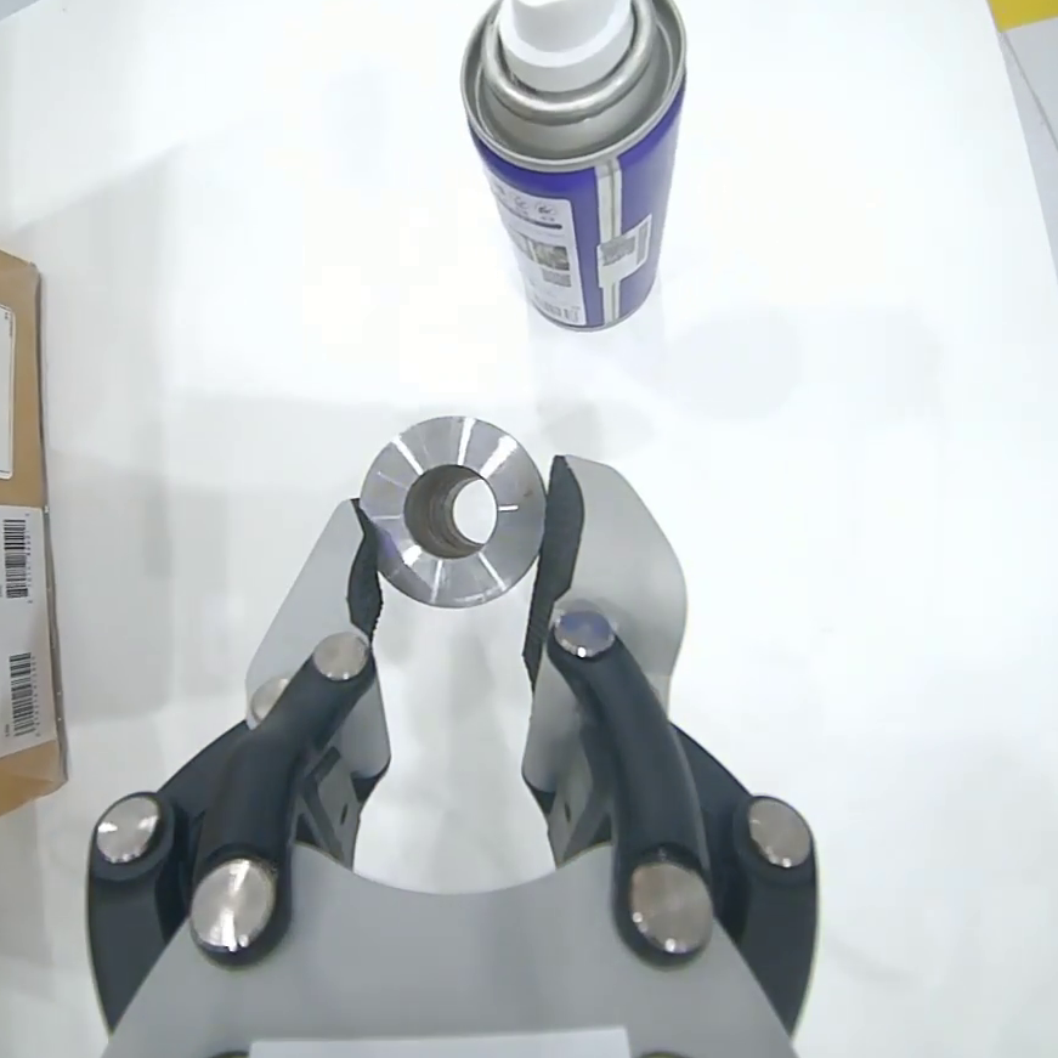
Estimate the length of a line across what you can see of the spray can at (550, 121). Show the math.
True size: about 4.3 cm
Opposite edges: (463, 109), (677, 139)
Size in the image = sqrt((677 - 463)^2 + (139 - 109)^2) = 216 px
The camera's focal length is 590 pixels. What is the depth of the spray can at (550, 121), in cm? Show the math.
Depth = focal length * true size / size in the image = 590 * 4.3 / 216 = 11.7 cm
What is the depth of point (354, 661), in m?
0.084
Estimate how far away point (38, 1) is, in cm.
27.9
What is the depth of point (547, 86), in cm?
10.2
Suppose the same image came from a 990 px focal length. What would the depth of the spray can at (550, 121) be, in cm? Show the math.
Depth = focal length * true size / size in the image = 990 * 4.3 / 216 = 19.7 cm
